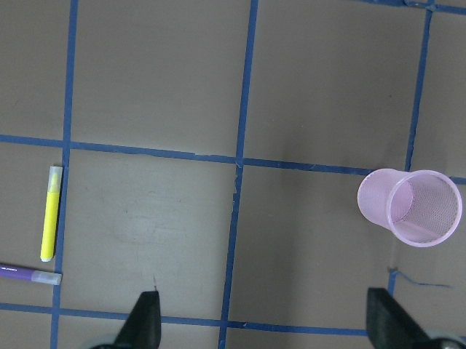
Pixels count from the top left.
Estimate how far the pen near (52, 201) sits to the left or right of the gripper tips. Give it in mm. Count right as positive.
-262
What's the camera depth reading for the pen near (52, 201)? Give it in mm.
461
